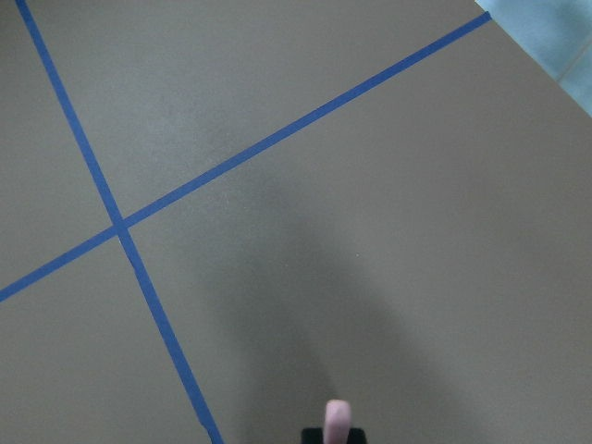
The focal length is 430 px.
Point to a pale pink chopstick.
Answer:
(339,420)

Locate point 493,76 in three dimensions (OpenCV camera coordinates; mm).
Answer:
(178, -131, 387)

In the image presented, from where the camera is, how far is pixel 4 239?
0.391m

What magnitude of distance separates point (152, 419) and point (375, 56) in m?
0.368

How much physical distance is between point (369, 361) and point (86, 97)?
1.211ft

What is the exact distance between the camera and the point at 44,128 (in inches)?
16.74

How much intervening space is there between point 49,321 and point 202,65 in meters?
0.275

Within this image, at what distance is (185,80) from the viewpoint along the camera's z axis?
42.5cm

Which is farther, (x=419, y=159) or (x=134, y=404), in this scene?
(x=419, y=159)

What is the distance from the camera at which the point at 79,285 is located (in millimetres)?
369

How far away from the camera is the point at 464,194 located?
355 millimetres

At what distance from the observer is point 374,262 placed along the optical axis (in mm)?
346

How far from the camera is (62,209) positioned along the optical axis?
39.4 cm

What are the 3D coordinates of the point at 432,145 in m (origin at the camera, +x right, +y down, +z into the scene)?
(0.118, -0.065, 0.372)

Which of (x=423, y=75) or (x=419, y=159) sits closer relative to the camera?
(x=419, y=159)

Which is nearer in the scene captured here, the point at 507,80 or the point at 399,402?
the point at 399,402

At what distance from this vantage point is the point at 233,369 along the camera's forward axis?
13.05 inches

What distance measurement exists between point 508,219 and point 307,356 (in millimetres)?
194
